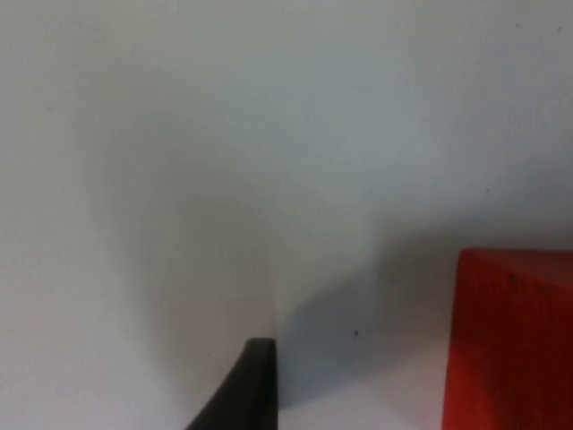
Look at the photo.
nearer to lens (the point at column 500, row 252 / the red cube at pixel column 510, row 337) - The red cube at pixel column 510, row 337.
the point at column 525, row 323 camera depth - 3.8 inches.
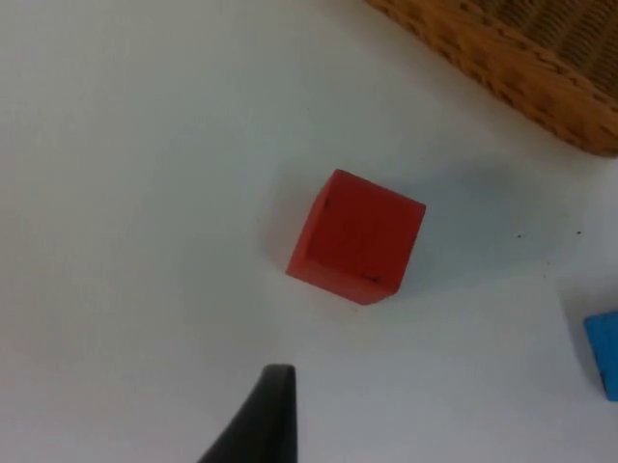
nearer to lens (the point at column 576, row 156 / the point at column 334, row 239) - The point at column 334, row 239.
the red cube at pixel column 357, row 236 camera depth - 11.1 inches.
